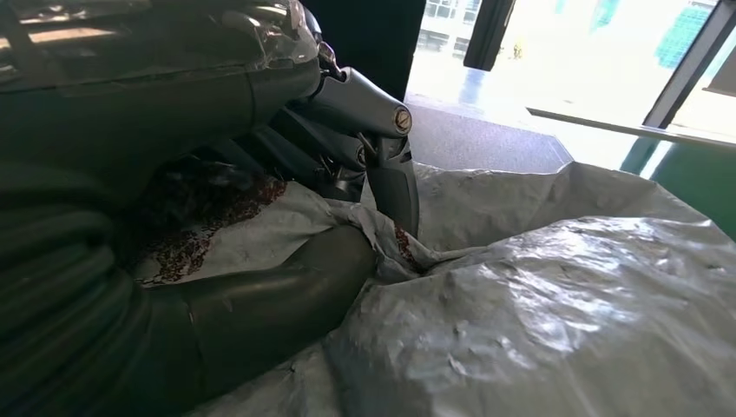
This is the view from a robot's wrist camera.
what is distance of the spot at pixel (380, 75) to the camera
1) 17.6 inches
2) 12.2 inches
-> 2
